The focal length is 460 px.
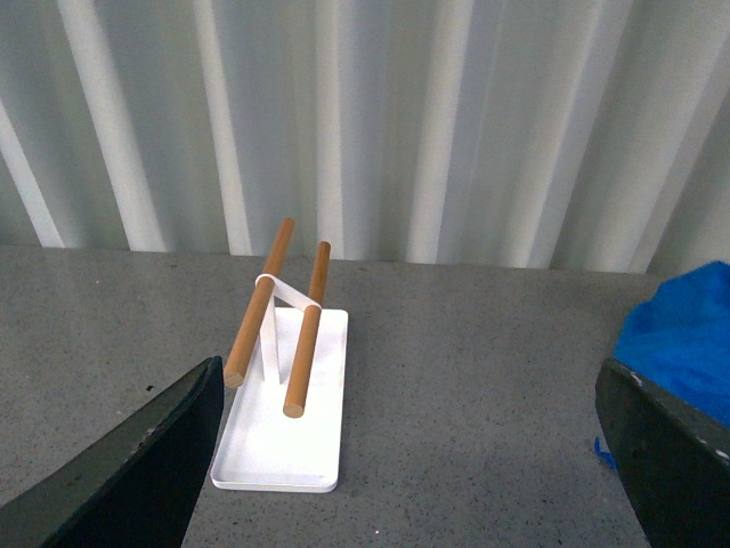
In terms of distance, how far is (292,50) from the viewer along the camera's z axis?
56.7 centimetres

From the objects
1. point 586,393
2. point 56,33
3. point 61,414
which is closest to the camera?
point 61,414

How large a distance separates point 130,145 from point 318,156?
10.00 inches

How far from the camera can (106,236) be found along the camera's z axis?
2.416 ft

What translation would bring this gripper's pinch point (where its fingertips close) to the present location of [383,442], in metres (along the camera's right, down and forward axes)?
(0.009, 0.131, 0.326)

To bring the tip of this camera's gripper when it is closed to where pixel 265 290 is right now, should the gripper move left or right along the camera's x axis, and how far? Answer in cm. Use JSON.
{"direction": "left", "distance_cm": 9.4}

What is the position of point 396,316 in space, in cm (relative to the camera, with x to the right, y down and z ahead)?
(4.2, 4.8, 60.1)

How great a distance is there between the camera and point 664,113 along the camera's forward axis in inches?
22.90

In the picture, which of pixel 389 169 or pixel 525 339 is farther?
pixel 389 169

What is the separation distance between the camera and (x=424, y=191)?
64.9 cm

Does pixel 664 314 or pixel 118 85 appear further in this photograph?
pixel 118 85

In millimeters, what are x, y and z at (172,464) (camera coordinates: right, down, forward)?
(-33, 32, 78)

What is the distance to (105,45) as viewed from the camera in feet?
1.775

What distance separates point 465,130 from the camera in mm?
600

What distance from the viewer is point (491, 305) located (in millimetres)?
635

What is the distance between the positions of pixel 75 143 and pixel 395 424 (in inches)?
23.39

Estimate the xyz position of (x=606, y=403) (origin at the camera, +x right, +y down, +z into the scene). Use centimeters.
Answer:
(5.2, 2.6, 9.6)

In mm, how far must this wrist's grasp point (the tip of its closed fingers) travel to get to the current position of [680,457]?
52

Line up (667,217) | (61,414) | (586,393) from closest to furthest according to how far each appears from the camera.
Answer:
(61,414) → (586,393) → (667,217)

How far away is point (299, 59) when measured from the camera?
1.874 ft

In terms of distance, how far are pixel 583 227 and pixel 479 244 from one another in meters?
0.166

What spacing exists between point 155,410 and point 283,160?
61.2cm

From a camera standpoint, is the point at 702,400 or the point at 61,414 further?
the point at 61,414

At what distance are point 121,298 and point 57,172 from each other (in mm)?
224

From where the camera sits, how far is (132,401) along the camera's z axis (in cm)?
45.6

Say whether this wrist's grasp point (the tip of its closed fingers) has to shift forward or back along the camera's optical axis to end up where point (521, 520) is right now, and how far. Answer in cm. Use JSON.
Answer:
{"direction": "forward", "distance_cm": 26.7}

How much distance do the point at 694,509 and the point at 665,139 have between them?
661 mm
